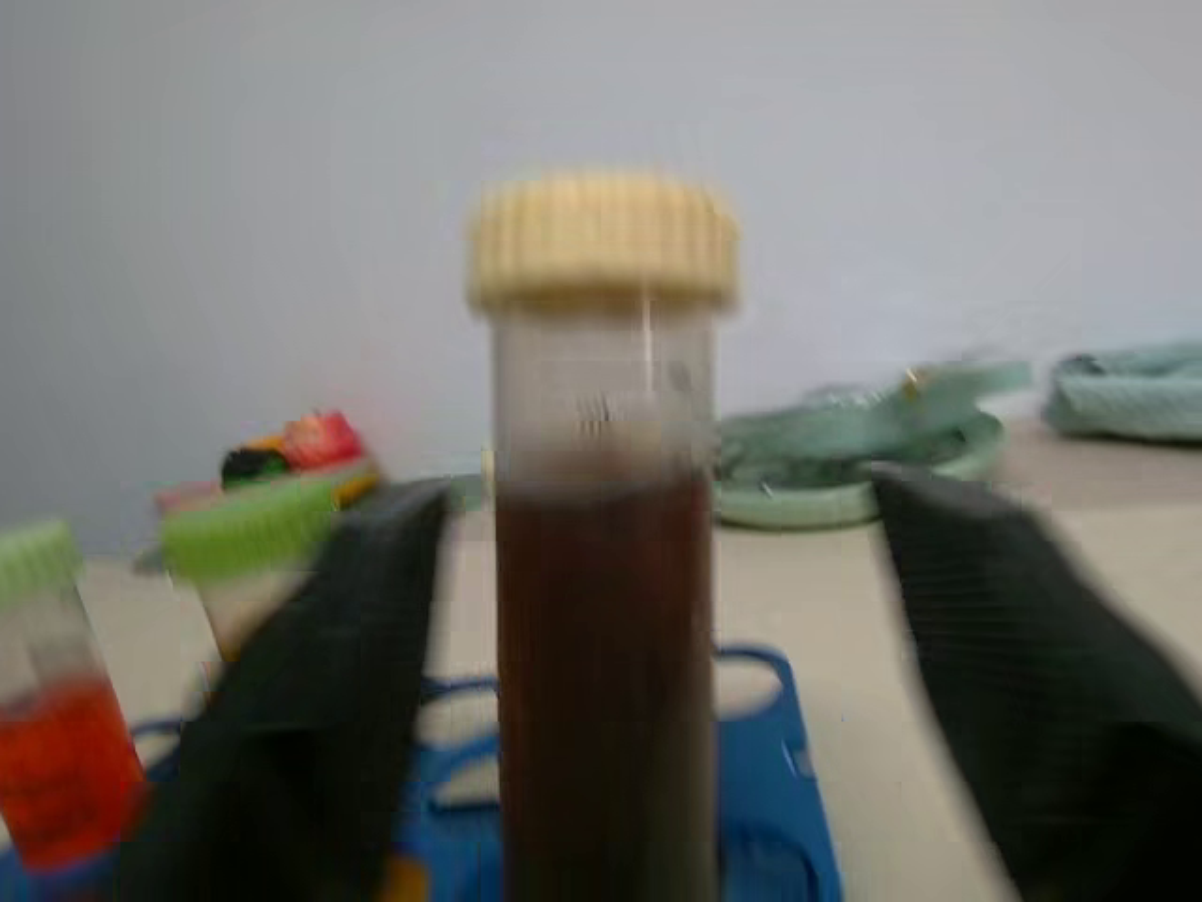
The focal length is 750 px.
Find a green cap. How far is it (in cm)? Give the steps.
Position in the image: (273, 525)
Edge pixels: (241, 490), (258, 571)
Apparent span = √((258 − 241)² + (571 − 490)²) = 83 px
Physical span ≈ 1.6 cm
Depth = focal length × physical span / apparent span = 750 × 1.6 / 83 = 14.5 cm
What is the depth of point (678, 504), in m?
0.085
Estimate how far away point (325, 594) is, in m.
0.072
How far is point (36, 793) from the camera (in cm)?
15.8
